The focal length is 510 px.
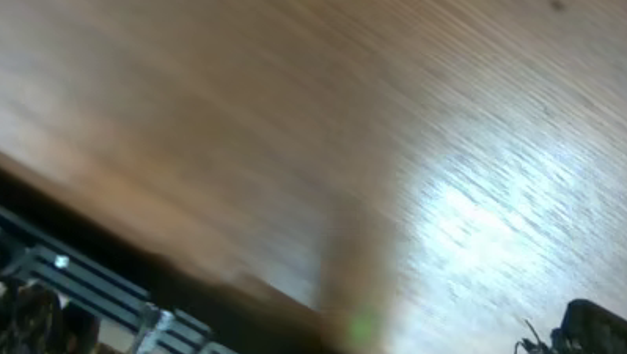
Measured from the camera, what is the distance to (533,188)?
24.0 centimetres

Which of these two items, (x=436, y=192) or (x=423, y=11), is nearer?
(x=423, y=11)

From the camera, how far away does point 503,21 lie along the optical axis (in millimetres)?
197

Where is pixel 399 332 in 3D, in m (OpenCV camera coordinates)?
(0.055, 0.097, 0.330)

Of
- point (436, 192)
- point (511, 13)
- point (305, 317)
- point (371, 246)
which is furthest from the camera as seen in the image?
point (305, 317)

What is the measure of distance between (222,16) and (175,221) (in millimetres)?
144

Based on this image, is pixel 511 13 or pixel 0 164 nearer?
pixel 511 13

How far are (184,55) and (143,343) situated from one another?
20.9 cm

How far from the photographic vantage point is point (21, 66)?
27.9 centimetres

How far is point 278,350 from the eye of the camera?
0.363 metres

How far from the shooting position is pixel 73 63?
0.877 ft

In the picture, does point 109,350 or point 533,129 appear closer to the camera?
point 533,129

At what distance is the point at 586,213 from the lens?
0.241 meters

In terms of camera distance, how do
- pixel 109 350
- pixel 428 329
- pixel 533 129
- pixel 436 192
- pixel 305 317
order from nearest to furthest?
pixel 533 129 → pixel 436 192 → pixel 428 329 → pixel 305 317 → pixel 109 350

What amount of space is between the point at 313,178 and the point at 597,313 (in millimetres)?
193

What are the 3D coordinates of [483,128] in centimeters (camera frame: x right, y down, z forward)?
(7.7, -2.2, 22.9)

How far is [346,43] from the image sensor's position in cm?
22.0

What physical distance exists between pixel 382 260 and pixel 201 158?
11.7cm

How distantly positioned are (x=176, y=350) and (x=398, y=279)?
0.161 m

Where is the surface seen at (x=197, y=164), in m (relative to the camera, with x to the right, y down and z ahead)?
(-0.065, -0.007, 0.288)

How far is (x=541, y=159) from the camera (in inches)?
9.06

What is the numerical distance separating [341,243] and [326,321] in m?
0.075

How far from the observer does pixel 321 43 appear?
8.80 inches
